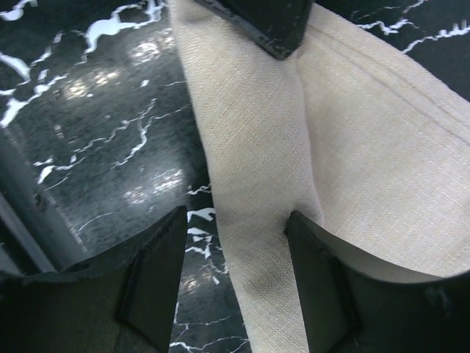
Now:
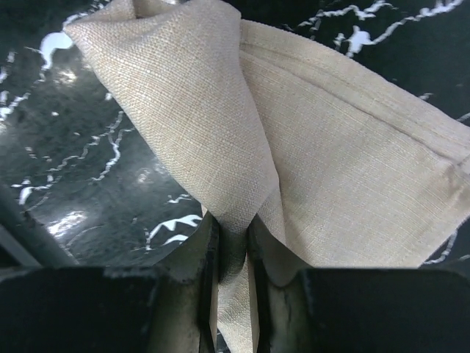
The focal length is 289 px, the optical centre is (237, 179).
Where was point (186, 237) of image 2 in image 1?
[201, 231]
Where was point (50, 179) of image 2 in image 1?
[73, 160]
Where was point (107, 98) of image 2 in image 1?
[143, 84]
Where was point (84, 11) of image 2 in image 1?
[135, 3]
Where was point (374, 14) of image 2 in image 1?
[397, 30]
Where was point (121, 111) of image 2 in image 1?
[155, 99]
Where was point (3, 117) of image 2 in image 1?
[39, 94]
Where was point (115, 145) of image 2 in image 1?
[143, 131]
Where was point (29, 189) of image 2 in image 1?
[51, 168]
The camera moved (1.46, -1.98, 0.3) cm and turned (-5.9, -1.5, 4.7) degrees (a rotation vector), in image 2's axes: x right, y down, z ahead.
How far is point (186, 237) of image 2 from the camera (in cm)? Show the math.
Match in image 1: (201, 231)
Lens distortion: small
With the camera's turn undone = (201, 231) rotated by (5.9, 1.5, -4.7) degrees = (212, 203)
Disparity in y = 203 - 237 = -34 px
Pixels from centre = 203 - 179 = 24 px
Depth = (focal length * move down - pixels from centre * move ahead) / disparity = (289 * (-1.98) - 24 * 0.3) / (-34) = (-572.22 - 7.2) / (-34) = -579.42 / (-34) = 17.0 cm
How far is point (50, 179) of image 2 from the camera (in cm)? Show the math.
Match in image 1: (73, 160)
Lens distortion: small
With the camera's turn undone = (73, 160) rotated by (5.9, 1.5, -4.7) degrees = (79, 144)
Disparity in y = 144 - 179 = -35 px
Pixels from centre = 144 - 179 = -35 px
Depth = (focal length * move down - pixels from centre * move ahead) / disparity = (289 * (-1.98) - (-35) * 0.3) / (-35) = (-572.22 - (-10.5)) / (-35) = -561.72 / (-35) = 16.0 cm
